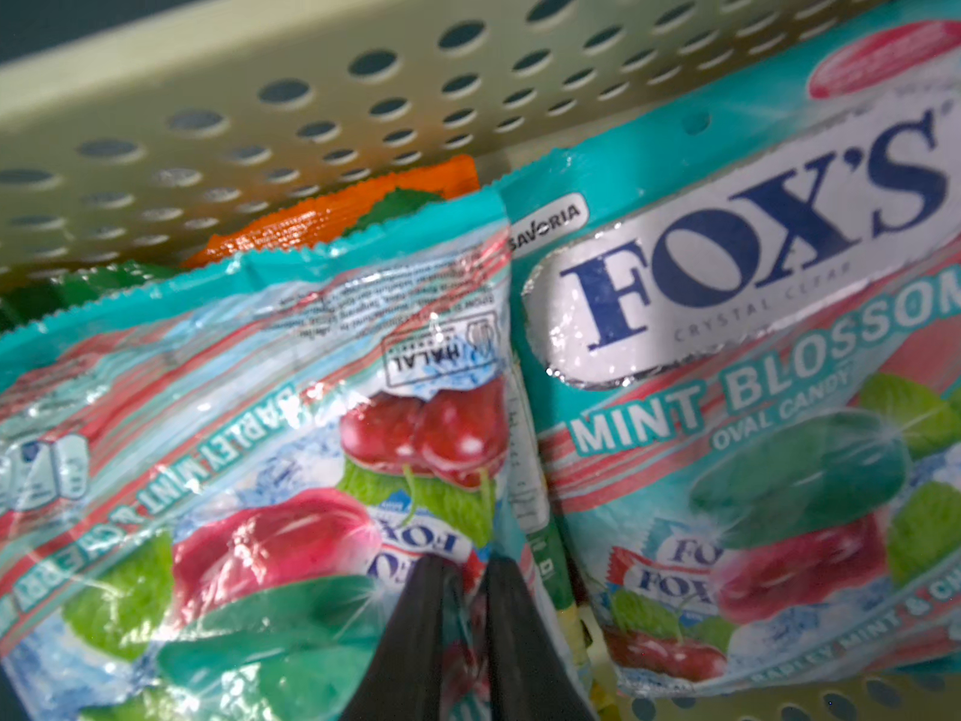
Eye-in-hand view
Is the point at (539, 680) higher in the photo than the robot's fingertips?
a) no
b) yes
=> a)
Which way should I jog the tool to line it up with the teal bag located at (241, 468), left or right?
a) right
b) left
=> b)
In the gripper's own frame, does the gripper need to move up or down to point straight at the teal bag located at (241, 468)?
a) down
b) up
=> b)
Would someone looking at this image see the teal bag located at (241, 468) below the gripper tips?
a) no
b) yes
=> a)
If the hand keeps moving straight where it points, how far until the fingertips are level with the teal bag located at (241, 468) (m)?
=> 0.012 meters
